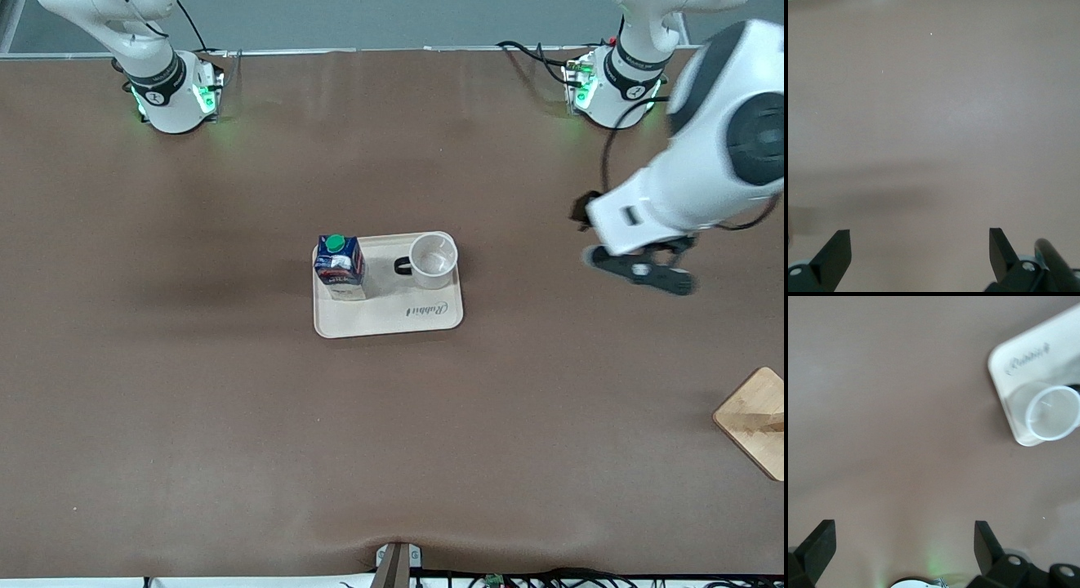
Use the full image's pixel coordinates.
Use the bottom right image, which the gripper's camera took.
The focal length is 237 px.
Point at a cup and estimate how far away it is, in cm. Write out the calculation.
Location: (1052, 411)
Edges: (1025, 385), (1073, 430)
Apparent size = √((1073 - 1025)² + (430 - 385)²) = 66 px
Real size ≈ 11.8 cm
Depth = focal length × real size / apparent size = 237 × 11.8 / 66 = 42.4 cm
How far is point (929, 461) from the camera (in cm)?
52.1
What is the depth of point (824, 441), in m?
0.496
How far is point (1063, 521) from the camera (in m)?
0.599
